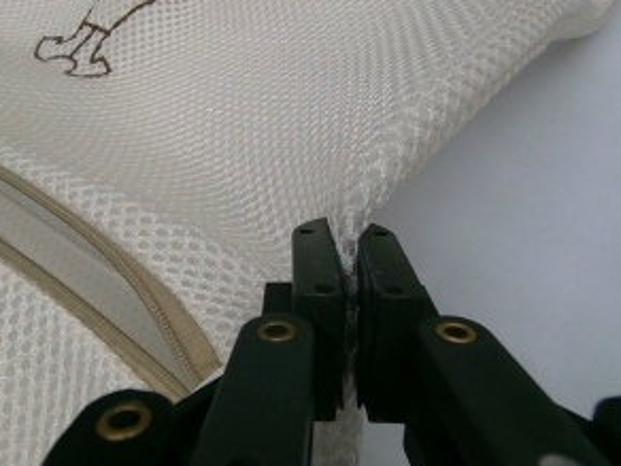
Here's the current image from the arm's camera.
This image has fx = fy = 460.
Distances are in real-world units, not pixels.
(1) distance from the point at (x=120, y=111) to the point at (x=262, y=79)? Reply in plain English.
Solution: Somewhere around 6.0 cm.
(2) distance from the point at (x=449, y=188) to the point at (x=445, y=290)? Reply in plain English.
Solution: Somewhere around 4.2 cm.
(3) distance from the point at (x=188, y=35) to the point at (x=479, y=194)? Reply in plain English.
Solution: Somewhere around 13.9 cm.
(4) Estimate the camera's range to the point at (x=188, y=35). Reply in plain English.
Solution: I'd estimate 20.0 cm.
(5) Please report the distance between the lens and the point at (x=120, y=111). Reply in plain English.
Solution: The point at (x=120, y=111) sits about 18.8 cm away.
